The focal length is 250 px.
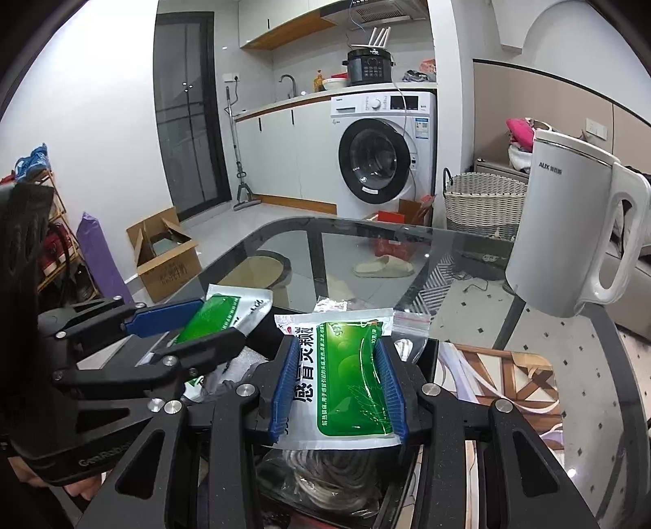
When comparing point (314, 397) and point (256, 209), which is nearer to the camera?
point (314, 397)

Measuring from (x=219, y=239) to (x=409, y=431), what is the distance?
1832mm

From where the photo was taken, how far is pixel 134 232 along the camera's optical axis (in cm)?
102.5

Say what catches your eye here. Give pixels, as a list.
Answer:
- clear zip bag (411, 326)

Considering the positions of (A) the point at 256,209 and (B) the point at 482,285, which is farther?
(A) the point at 256,209

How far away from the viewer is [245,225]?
1804 millimetres

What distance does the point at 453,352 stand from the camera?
0.720ft

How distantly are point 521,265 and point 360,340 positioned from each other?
0.287 meters

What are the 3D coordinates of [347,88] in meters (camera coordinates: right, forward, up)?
(0.058, 1.121, 1.117)

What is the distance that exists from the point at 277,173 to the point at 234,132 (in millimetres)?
668

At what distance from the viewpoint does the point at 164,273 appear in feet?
3.308

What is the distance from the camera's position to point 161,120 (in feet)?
4.362

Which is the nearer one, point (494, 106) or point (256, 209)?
point (494, 106)

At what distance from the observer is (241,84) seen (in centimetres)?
167.7

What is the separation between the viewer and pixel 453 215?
3.126 ft

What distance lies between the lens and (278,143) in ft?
5.580

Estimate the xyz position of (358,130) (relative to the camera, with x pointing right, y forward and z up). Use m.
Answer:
(0.111, 1.157, 0.809)

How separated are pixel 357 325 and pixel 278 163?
2009 millimetres
